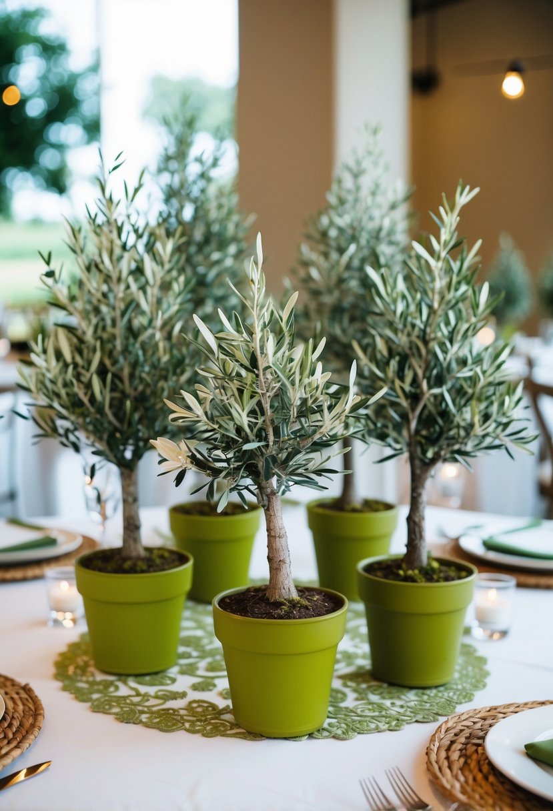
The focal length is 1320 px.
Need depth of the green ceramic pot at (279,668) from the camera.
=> I'd estimate 1236 mm.
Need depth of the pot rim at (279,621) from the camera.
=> I'd estimate 1226 mm.
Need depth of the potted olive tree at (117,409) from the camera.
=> I'd estimate 1508 mm.
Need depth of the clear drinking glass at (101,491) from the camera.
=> I'd estimate 1845 mm.
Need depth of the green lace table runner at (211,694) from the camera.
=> I'd estimate 1352 mm.
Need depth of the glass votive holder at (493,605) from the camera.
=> I'd estimate 1532 mm.
